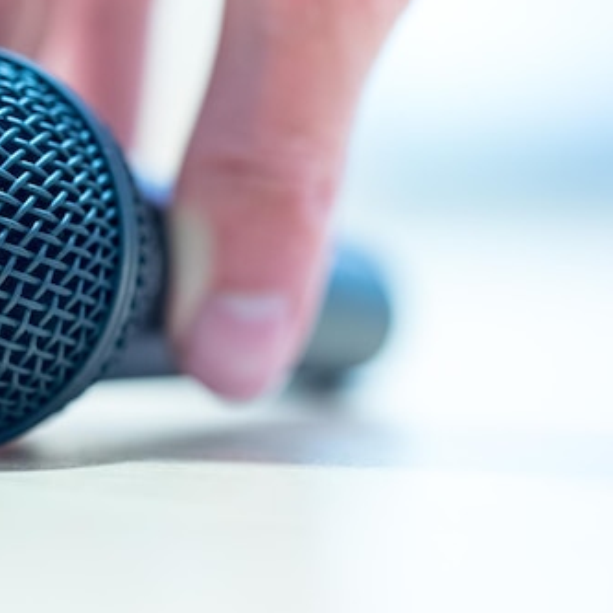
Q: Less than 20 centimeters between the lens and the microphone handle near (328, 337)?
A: Nope.
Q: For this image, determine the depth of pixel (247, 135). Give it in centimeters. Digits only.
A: 34.8
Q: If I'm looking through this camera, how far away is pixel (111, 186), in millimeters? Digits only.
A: 303
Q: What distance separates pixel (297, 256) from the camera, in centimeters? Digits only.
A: 35.4
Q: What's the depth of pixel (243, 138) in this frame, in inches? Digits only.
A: 13.7
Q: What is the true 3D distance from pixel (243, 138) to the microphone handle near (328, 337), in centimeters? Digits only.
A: 7.5
